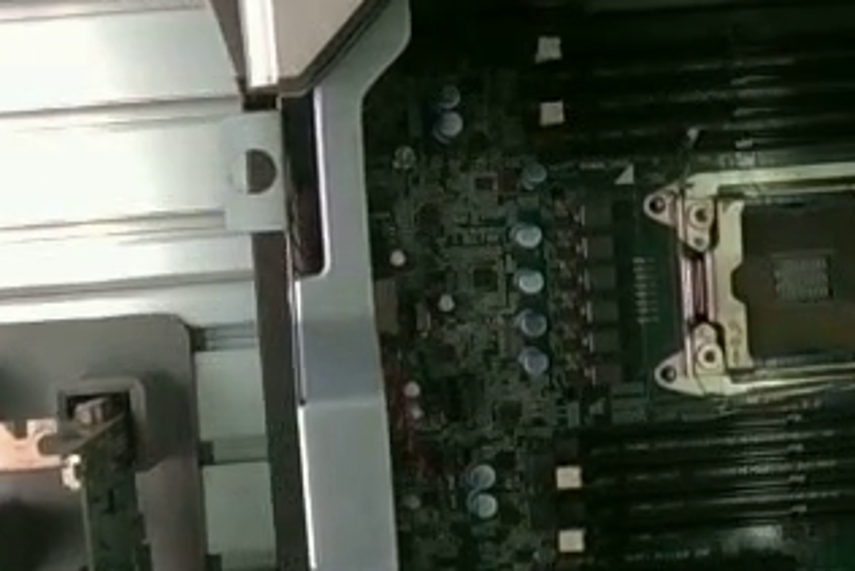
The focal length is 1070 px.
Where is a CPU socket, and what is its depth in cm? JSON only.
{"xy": [799, 258], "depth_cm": 35.2}
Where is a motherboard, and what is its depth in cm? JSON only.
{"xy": [794, 323], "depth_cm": 35.2}
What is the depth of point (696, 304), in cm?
35.0
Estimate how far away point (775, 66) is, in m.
0.351
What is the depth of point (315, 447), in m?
0.203
